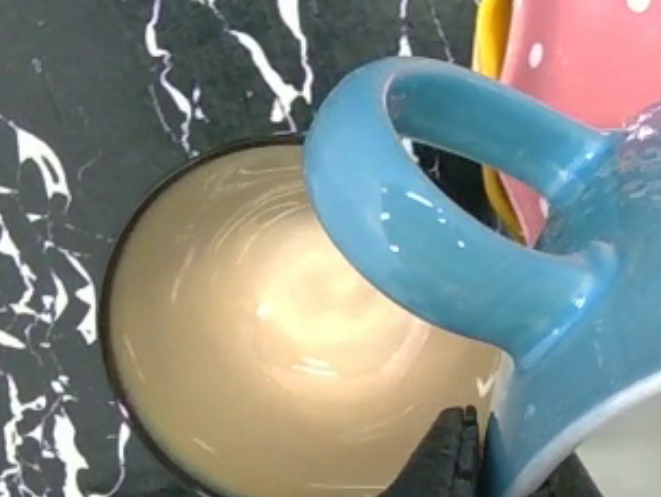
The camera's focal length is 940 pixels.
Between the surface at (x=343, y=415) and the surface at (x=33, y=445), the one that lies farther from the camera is the surface at (x=33, y=445).
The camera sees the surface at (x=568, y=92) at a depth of 0.258 m.
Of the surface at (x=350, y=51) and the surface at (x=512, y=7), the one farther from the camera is the surface at (x=350, y=51).
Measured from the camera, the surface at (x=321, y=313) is 0.332 m away.
